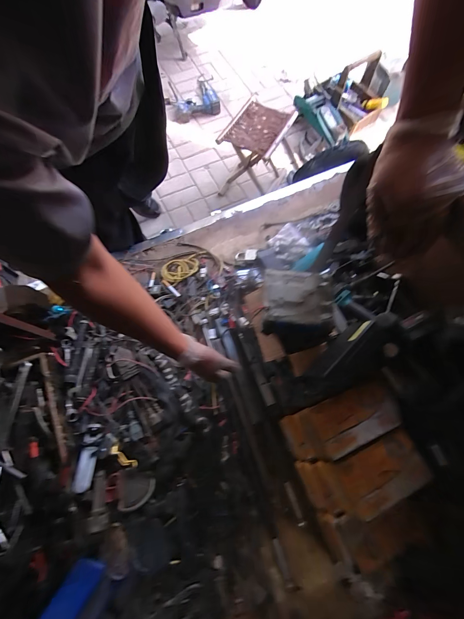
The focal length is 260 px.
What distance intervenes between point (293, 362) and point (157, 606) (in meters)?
0.560

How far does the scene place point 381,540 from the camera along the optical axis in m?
0.532

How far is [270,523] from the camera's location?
2.051ft

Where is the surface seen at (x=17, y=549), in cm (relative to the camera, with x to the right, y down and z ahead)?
(-40.4, 45.2, 49.7)

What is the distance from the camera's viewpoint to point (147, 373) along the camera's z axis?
26.78 inches

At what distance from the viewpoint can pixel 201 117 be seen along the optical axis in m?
1.482

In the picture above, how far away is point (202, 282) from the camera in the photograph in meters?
0.828

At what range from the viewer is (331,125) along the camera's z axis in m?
1.351

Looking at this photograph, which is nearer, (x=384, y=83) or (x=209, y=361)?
(x=209, y=361)

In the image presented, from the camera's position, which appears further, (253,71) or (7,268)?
(253,71)

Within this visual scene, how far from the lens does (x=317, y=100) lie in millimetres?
1385

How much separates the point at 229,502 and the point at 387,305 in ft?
2.091

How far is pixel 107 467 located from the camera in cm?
62.2

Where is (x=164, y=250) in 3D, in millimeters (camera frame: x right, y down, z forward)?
(-220, -193, 861)

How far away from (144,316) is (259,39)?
80.73 inches

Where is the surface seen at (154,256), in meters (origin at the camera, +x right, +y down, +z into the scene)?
(-0.251, -0.173, 0.861)

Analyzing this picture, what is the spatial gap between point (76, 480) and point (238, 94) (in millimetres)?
1973

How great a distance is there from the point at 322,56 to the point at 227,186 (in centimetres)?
96.3

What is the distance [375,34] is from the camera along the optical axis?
1.323 m

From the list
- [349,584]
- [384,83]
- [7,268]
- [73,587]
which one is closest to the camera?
[73,587]

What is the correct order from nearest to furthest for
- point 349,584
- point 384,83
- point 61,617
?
point 61,617 → point 349,584 → point 384,83

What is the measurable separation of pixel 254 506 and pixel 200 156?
1.518m

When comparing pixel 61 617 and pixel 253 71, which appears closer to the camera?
pixel 61 617
